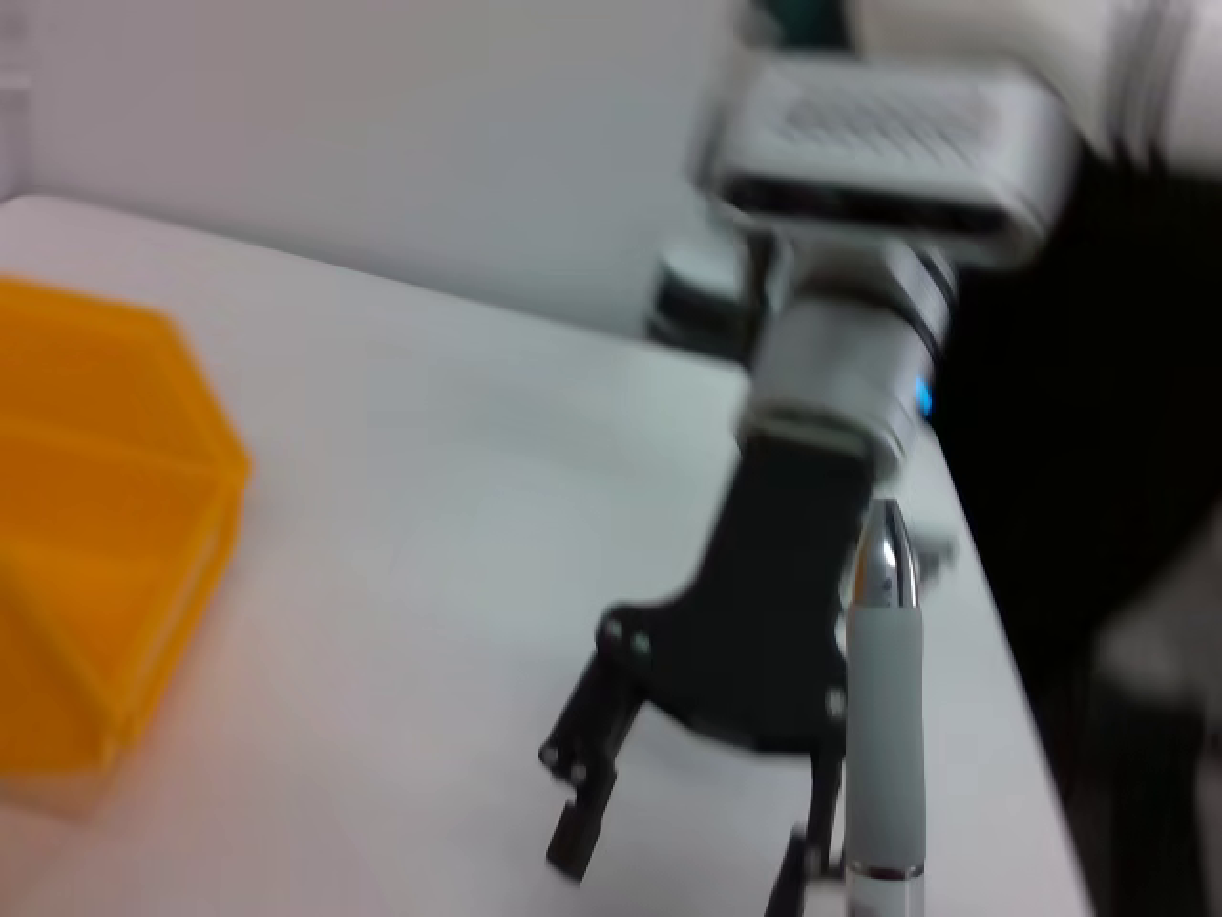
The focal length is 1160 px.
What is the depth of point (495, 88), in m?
0.69
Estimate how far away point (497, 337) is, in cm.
75.0
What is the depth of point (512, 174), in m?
0.72
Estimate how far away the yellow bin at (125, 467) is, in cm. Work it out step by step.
Real size ≈ 15.9 cm
Edges: (125, 306), (125, 744)
Size in pixels = 744 - 306 = 438 px
Distance from the camera = focal length × real size / size in pixels = 1160 × 15.9 / 438 = 42.1 cm
